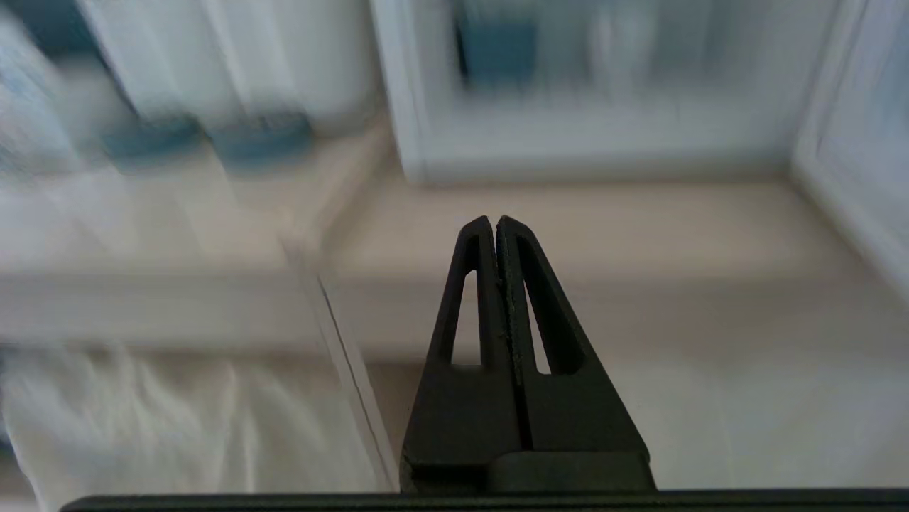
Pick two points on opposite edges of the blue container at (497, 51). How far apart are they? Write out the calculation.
Real size ~ 8.1 cm
Opposite edges: (461, 51), (536, 51)
Size in the image = 536 - 461 = 75 px
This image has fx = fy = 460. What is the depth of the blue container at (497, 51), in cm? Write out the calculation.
Distance from the camera = focal length * real size / size in the image = 460 * 8.1 / 75 = 49.7 cm
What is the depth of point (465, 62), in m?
0.52
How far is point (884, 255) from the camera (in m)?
0.26
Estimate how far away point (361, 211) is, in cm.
42.7
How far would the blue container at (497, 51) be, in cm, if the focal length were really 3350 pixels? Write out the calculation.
Distance from the camera = focal length * real size / size in the image = 3350 * 8.1 / 75 = 361.8 cm
